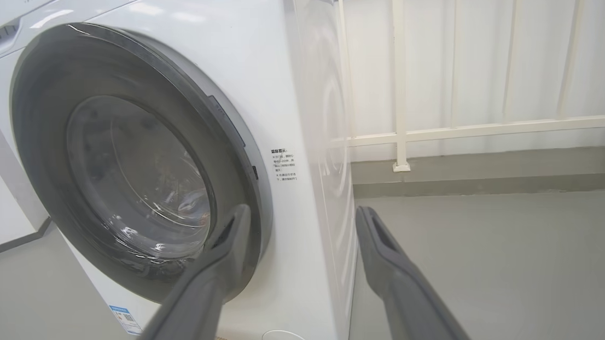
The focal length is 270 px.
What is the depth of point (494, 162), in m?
1.047
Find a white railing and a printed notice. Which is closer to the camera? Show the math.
White railing: pixel (561, 122), depth: about 90.2 cm
Printed notice: pixel (281, 157), depth: about 35.1 cm
Compare the depths: 35.1 < 90.2
Answer: printed notice
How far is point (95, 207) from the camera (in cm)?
50.5
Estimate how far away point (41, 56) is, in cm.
34.3
